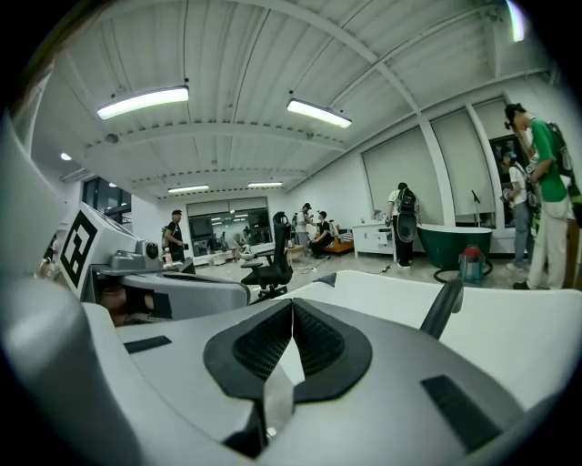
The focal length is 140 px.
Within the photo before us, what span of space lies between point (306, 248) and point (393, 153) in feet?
10.509

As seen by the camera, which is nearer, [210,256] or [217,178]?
[217,178]

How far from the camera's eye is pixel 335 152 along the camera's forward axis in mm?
3440

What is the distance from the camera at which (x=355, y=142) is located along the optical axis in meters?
2.831

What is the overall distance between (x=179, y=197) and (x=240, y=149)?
3.265 meters

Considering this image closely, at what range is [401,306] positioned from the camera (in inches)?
22.17

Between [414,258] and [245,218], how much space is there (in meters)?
5.049

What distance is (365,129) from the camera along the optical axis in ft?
8.229

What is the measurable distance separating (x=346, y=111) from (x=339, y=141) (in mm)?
1080

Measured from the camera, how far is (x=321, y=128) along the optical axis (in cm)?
247.3

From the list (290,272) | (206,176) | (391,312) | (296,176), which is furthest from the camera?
(296,176)

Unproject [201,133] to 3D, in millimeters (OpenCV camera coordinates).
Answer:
(-1517, -1597, 1699)

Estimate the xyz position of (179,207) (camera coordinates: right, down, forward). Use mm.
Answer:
(-4161, -846, 4087)

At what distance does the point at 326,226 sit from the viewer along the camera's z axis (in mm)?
3553

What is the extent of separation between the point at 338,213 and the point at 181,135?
4093 millimetres

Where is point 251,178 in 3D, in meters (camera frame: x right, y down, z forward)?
(-1.488, -1.814, 4.458)

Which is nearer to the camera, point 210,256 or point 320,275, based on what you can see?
point 320,275

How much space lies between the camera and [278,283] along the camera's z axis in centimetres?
154.1

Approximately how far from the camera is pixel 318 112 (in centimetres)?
162.7

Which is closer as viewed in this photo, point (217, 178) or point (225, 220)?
point (217, 178)

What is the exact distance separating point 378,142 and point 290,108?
2.272 metres

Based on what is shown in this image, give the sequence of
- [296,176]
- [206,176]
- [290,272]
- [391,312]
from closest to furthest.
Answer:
[391,312]
[290,272]
[206,176]
[296,176]

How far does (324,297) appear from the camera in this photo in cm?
83.8
